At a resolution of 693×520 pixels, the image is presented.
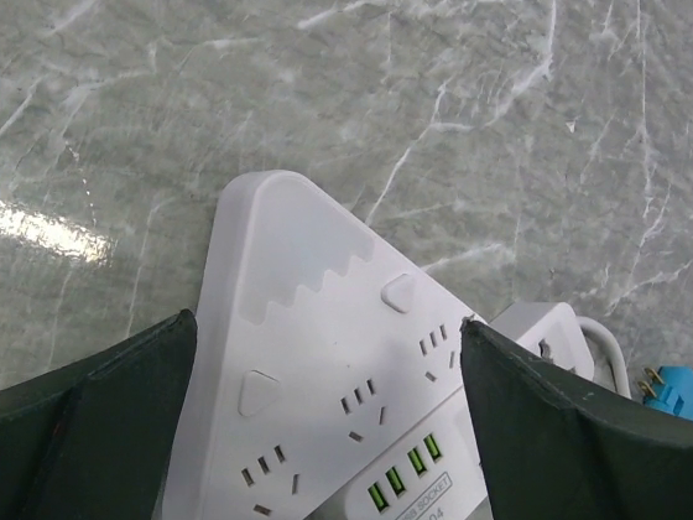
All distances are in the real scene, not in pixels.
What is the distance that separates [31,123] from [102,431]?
126mm

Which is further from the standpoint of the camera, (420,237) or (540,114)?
(540,114)

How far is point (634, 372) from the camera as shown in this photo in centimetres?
32.8

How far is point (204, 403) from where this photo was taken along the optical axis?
151 millimetres

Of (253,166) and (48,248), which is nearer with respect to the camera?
(48,248)

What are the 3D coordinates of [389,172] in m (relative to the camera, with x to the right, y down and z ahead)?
(0.021, -0.043, 0.242)

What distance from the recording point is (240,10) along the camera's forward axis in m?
0.211

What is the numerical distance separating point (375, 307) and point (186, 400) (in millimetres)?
73

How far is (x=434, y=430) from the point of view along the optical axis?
0.201m

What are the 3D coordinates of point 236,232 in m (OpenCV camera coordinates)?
(-0.034, -0.009, 0.152)

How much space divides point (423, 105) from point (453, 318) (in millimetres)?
119

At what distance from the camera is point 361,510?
0.180 m

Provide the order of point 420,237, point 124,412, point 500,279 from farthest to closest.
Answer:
1. point 500,279
2. point 420,237
3. point 124,412

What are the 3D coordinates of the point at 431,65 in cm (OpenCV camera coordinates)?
(4.6, -10.5, 26.4)

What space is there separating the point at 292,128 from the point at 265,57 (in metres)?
0.033

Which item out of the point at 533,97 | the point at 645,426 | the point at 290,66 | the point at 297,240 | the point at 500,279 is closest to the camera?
the point at 645,426

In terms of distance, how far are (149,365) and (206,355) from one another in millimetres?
38

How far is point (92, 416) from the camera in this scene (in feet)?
0.294

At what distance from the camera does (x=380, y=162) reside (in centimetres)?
24.0

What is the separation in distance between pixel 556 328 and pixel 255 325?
0.164 meters

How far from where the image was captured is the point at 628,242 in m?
0.340

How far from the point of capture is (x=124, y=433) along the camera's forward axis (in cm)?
10.2
